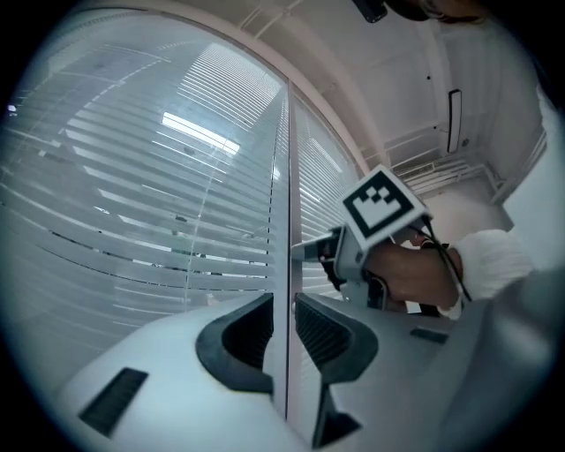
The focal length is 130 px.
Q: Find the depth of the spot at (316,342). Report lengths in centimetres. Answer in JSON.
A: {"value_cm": 7.2}
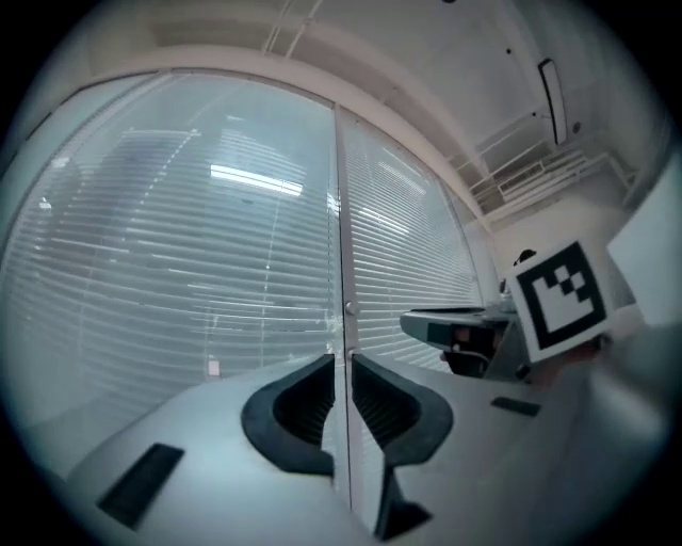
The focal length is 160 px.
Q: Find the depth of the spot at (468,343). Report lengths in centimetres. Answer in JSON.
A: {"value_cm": 10.1}
